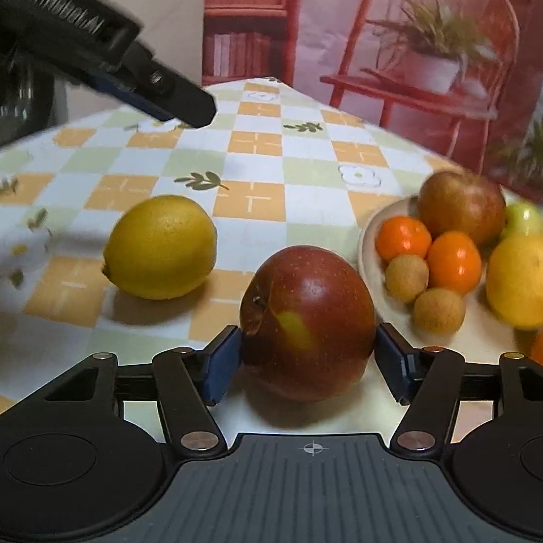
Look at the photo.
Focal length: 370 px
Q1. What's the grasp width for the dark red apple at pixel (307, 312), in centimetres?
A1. 5.0 centimetres.

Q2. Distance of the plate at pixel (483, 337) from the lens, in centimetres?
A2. 20.2 centimetres.

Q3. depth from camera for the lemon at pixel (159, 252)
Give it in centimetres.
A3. 16.8 centimetres.

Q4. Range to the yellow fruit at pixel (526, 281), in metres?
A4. 0.178 metres.

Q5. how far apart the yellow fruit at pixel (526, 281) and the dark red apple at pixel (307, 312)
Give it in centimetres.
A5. 13.4 centimetres.

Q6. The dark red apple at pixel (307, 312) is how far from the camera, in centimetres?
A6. 12.0 centimetres.

